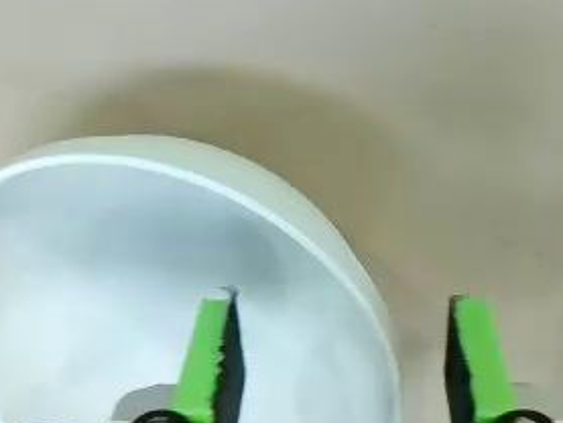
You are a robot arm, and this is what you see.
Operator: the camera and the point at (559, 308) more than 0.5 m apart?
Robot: No
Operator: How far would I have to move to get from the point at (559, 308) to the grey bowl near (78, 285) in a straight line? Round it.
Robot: Straight line: 0.13 m.
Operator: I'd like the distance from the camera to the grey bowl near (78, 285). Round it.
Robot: I'd say 0.18 m.
